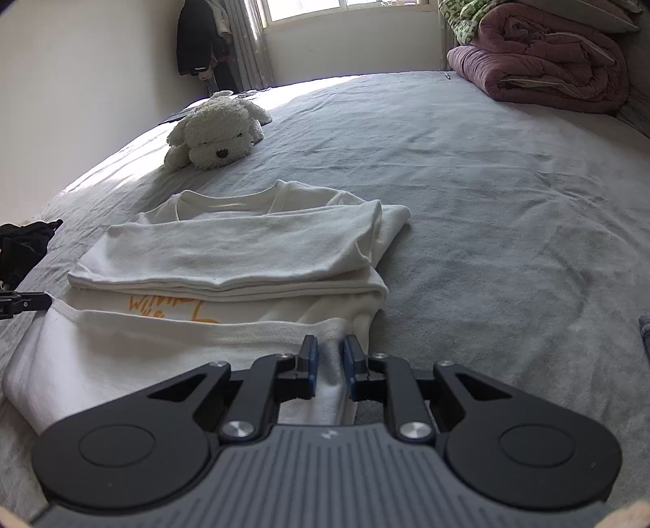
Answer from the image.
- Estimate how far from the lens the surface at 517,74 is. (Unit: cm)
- 55.7 cm from the camera.
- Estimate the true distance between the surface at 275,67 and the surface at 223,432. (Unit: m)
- ~2.804 m
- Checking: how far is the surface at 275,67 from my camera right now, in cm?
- That's 217.3 cm.
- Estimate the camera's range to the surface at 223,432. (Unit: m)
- Roughly 0.054 m from the viewpoint.
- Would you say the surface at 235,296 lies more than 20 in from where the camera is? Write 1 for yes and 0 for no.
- 0
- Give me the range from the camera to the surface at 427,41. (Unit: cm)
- 170.3 cm, roughly.
